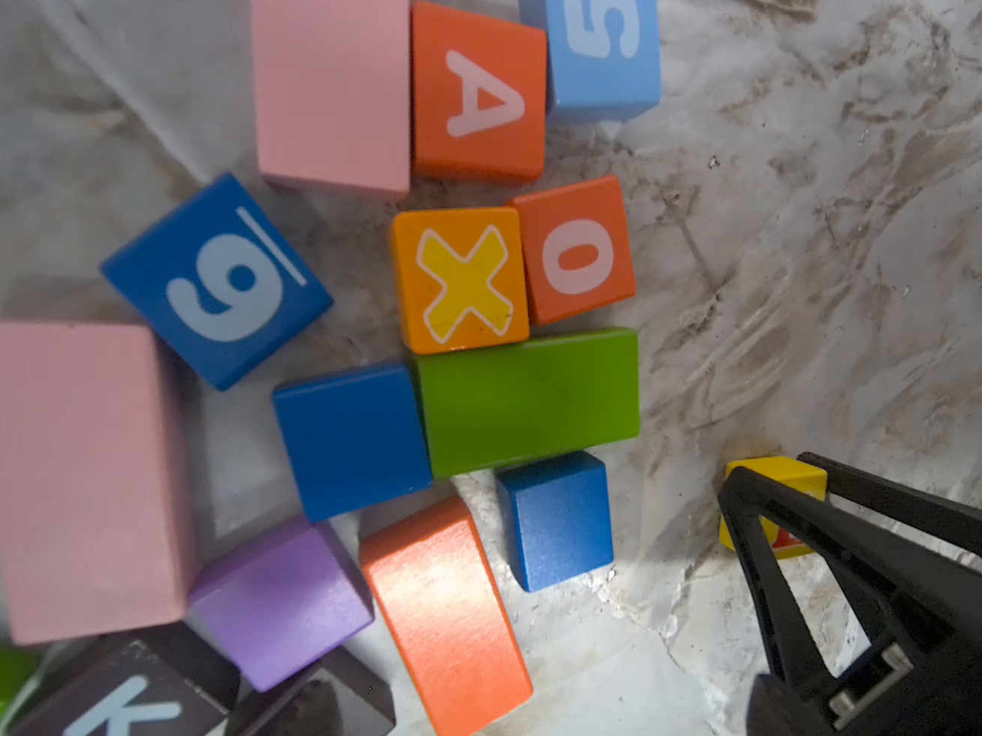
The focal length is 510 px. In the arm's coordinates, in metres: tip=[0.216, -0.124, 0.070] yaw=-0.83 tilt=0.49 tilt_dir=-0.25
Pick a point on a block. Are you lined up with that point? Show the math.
Block: pixel (476, 95)
Spot straight below the gripper: (476, 587)
Error right in the picture ≈ 0.004 m
Error up in the picture ≈ 0.111 m
Picture right, in the arm's axes = (cos(yaw), sin(yaw)) = (cos(-0.83), sin(-0.83)) = (0.675, -0.738)
Picture up, in the arm's axes = (-sin(yaw), cos(yaw)) = (0.738, 0.675)
Move = error right × picture right + error up × picture up = 0.004 × (0.675, -0.738) + 0.111 × (0.738, 0.675) = (0.085, 0.072) m
New position = tip + move = (0.216, -0.124) + (0.085, 0.072) = (0.301, -0.052) m
Length of the move = √(0.085² + 0.072²) = 0.111 m
Lined up (within 0.02 m)? 0.111 ≥ 0.02, so no
